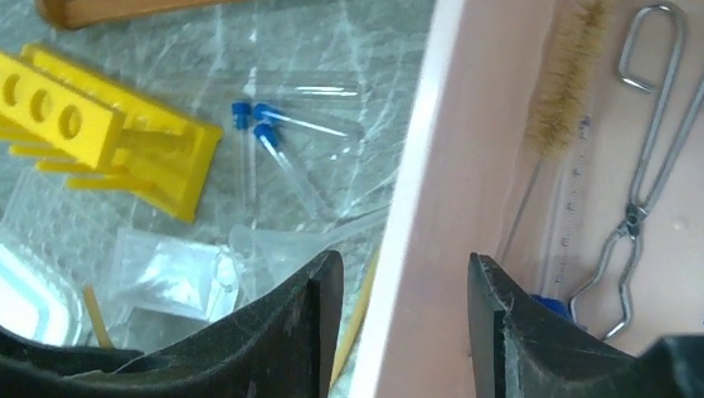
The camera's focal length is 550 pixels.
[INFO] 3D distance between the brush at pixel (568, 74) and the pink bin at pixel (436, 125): 11 centimeters
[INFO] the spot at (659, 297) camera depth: 28 centimeters
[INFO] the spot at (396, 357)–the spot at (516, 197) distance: 12 centimeters
